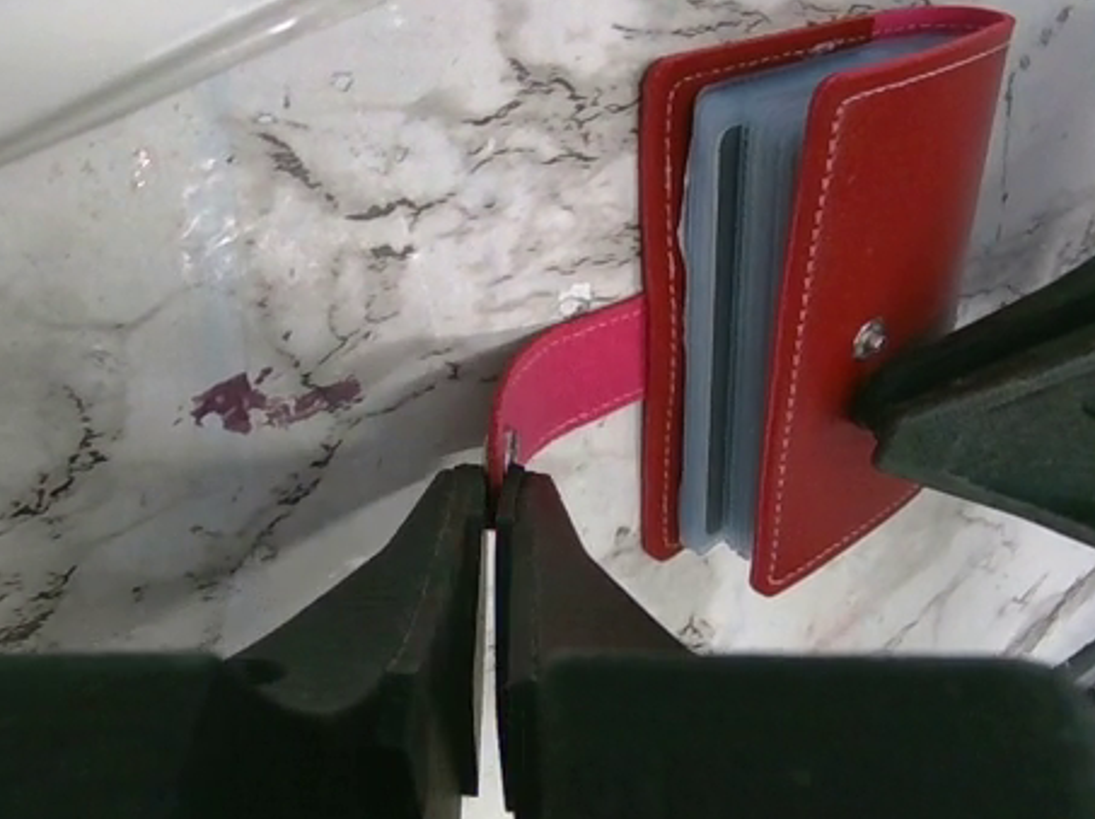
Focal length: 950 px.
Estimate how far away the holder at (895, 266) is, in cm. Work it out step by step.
Real size ≈ 10.2 cm
Edges: (686, 544), (792, 33)
Apparent size = √((792 - 686)² + (544 - 33)²) = 522 px
Distance from the camera = focal length × real size / apparent size = 950 × 10.2 / 522 = 18.6 cm
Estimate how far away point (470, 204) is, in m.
0.145
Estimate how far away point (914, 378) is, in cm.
17.8
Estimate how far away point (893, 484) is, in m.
0.206
